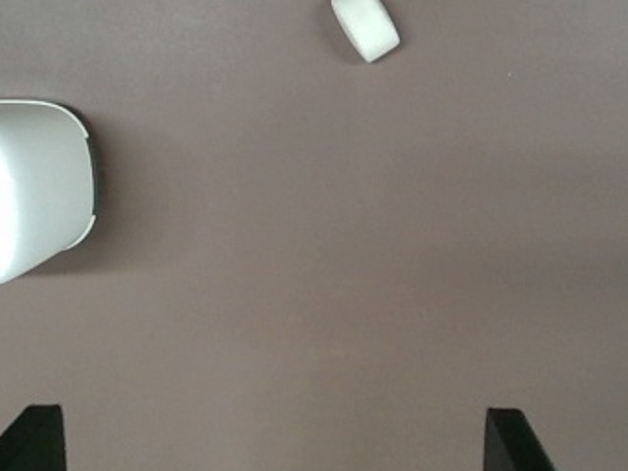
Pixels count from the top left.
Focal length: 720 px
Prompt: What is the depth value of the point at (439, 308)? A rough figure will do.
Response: about 0.66 m

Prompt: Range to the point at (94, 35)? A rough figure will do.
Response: about 0.62 m

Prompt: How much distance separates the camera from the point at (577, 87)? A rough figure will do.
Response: about 0.61 m

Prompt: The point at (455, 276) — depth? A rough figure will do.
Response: about 0.65 m

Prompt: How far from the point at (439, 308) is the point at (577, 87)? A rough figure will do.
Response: about 0.23 m

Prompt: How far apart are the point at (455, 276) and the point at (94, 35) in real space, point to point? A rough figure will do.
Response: about 0.39 m

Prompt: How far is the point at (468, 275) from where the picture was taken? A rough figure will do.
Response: about 0.65 m

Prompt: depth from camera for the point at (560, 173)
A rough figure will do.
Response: about 0.63 m

